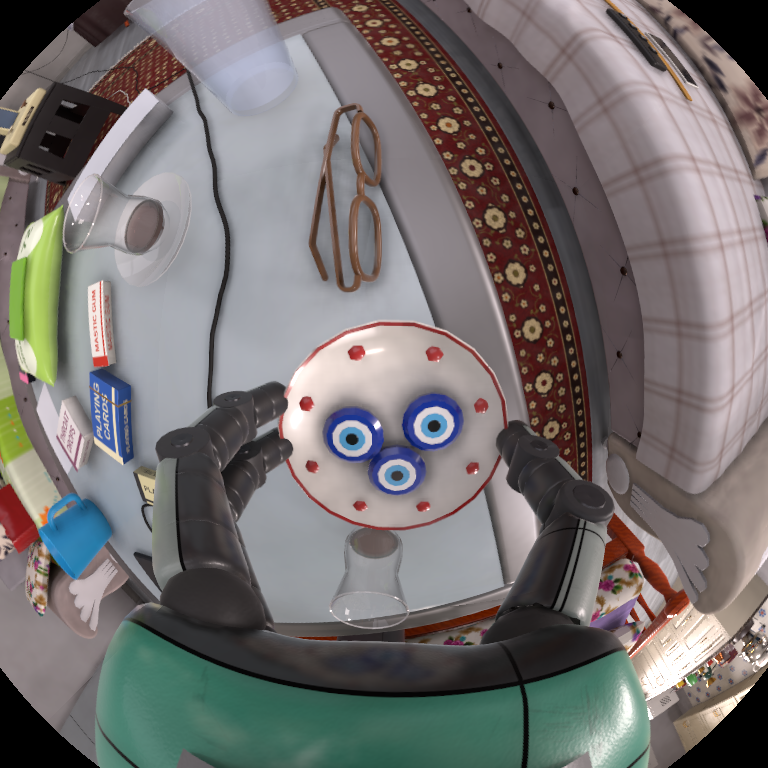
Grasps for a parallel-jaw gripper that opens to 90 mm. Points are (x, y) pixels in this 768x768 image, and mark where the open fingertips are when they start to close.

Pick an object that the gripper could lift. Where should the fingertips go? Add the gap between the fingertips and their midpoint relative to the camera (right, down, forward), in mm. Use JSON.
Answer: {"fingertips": [[304, 202], [395, 197]], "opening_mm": 61, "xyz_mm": [-23, -122, 161]}

